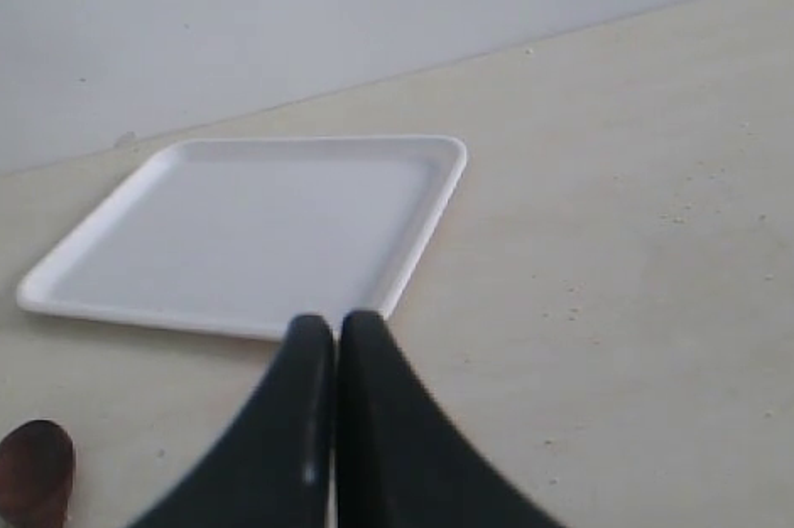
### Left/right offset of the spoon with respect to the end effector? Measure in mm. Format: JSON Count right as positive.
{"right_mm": -140}

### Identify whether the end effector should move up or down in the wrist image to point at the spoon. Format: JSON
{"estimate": "down"}

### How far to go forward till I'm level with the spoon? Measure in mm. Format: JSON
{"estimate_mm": 217}

